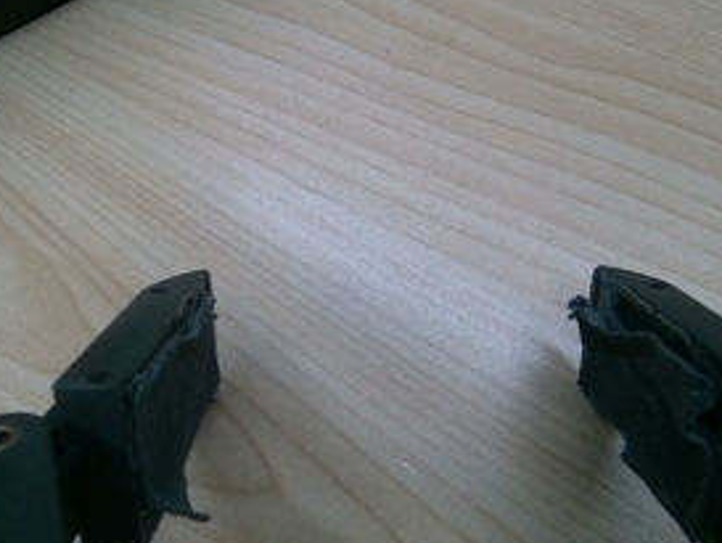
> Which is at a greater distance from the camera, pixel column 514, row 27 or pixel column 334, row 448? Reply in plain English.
That's pixel column 514, row 27.
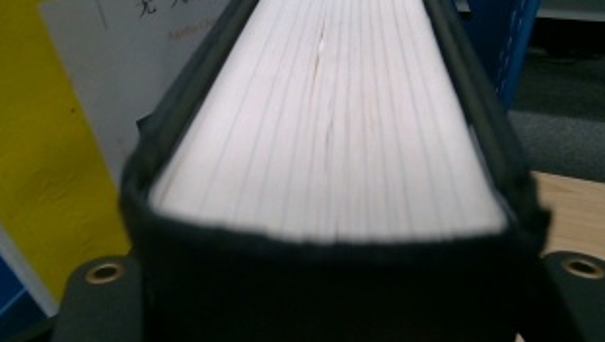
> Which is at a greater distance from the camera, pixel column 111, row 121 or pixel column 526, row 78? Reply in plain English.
That's pixel column 526, row 78.
